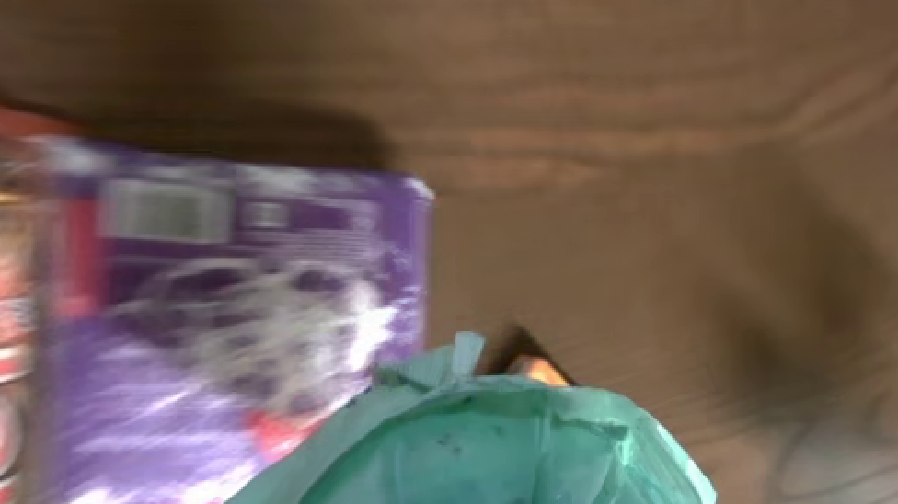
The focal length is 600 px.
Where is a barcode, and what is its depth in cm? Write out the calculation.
Location: (153, 210)
Endpoints: (165, 239), (168, 184)
Span in the image = sqrt((168 - 165)^2 + (239 - 184)^2) = 55 px
Actual span ≈ 1.8 cm
Distance from the camera = focal length * actual span / span in the image = 600 * 1.8 / 55 = 19.6 cm
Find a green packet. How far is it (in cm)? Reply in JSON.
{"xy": [424, 497], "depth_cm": 7.7}
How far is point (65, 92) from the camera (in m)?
0.23
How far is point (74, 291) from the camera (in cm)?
18.5
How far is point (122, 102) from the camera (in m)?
0.24
